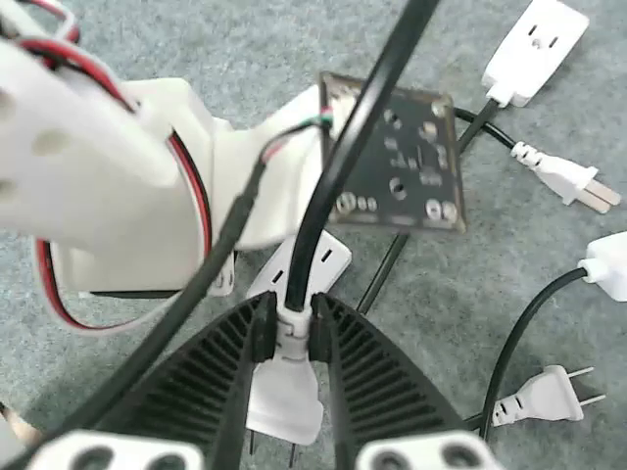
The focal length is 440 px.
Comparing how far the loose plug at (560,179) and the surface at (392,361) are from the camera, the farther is the loose plug at (560,179).
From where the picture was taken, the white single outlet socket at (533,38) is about 9 inches away.
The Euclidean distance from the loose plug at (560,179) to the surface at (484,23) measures 4 inches.
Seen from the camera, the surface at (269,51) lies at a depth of 10 inches.
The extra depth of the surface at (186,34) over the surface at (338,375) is 6 inches.
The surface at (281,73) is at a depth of 10 inches.
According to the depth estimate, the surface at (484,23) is 10 inches from the camera.
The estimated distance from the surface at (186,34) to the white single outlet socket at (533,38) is 7 inches.
